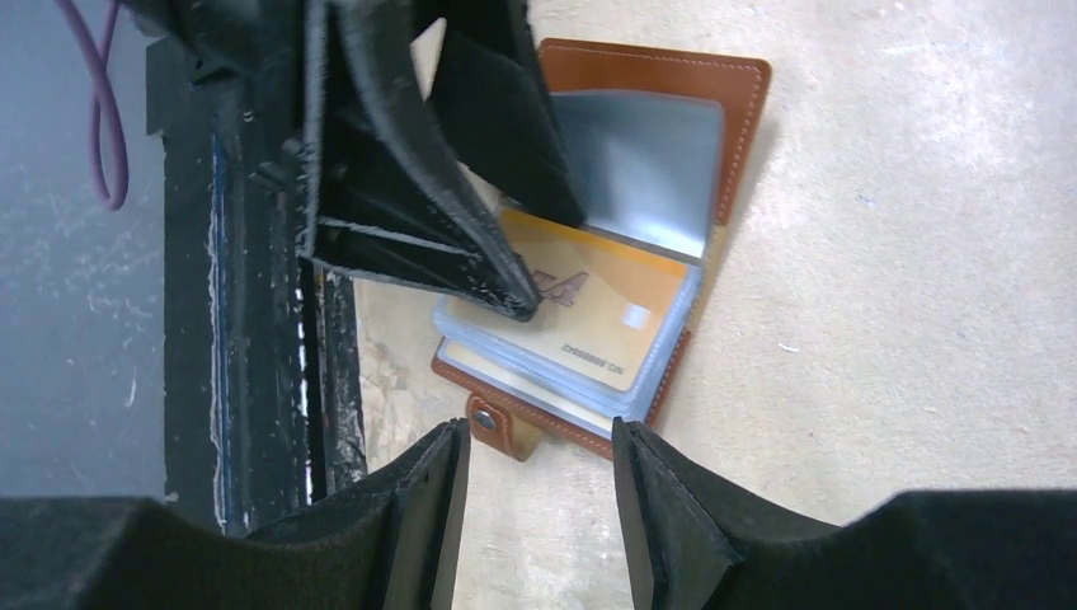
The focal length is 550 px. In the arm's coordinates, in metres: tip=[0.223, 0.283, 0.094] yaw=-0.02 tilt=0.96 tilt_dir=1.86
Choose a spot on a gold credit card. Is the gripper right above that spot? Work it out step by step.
Gold credit card: pixel (607, 282)
Going straight down, the gripper lands at: (624, 431)
Offset right in the picture ~ 0.002 m
Offset up in the picture ~ 0.057 m
Picture right, in the arm's axes = (cos(yaw), sin(yaw)) = (cos(-0.02), sin(-0.02)) = (1.000, -0.020)
Picture up, in the arm's axes = (-sin(yaw), cos(yaw)) = (0.020, 1.000)
Move = offset right * picture right + offset up * picture up = 0.002 * (1.000, -0.020) + 0.057 * (0.020, 1.000) = (0.003, 0.057) m
Goal = tip + move = (0.223, 0.283) + (0.003, 0.057) = (0.226, 0.340) m
Length of the move = sqrt(0.003**2 + 0.057**2) = 0.057 m
Lined up (within 0.02 m)? 0.057 >= 0.02, so no
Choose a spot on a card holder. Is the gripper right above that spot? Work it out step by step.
Card holder: pixel (584, 66)
Going straight down, the gripper lands at: (624, 431)
Offset right in the picture ~ -0.005 m
Offset up in the picture ~ 0.147 m
Picture right, in the arm's axes = (cos(yaw), sin(yaw)) = (cos(-0.02), sin(-0.02)) = (1.000, -0.020)
Picture up, in the arm's axes = (-sin(yaw), cos(yaw)) = (0.020, 1.000)
Move = offset right * picture right + offset up * picture up = -0.005 * (1.000, -0.020) + 0.147 * (0.020, 1.000) = (-0.002, 0.147) m
Goal = tip + move = (0.223, 0.283) + (-0.002, 0.147) = (0.221, 0.430) m
Length of the move = sqrt((-0.002)**2 + 0.147**2) = 0.147 m
Lined up (within 0.02 m)? 0.147 >= 0.02, so no
